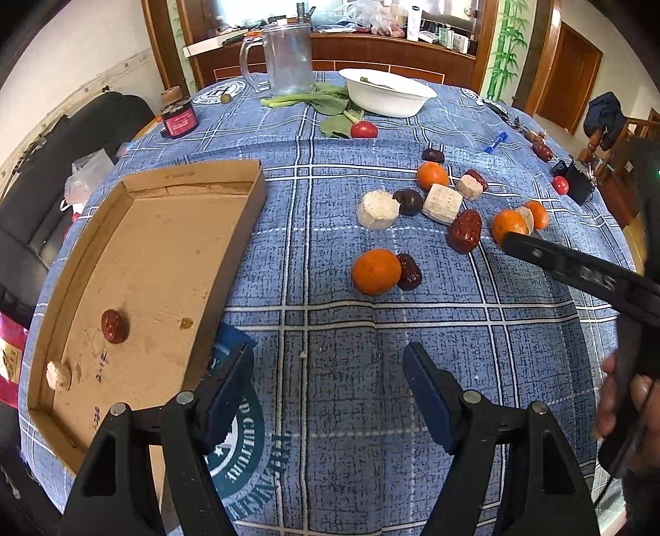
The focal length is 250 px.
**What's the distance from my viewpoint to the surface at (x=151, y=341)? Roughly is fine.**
16 cm

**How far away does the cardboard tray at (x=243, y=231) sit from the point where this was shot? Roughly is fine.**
19 cm

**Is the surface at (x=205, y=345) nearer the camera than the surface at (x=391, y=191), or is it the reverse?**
the surface at (x=205, y=345)

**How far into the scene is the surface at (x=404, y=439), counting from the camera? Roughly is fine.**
13 cm

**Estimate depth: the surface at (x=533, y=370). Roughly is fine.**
14 cm

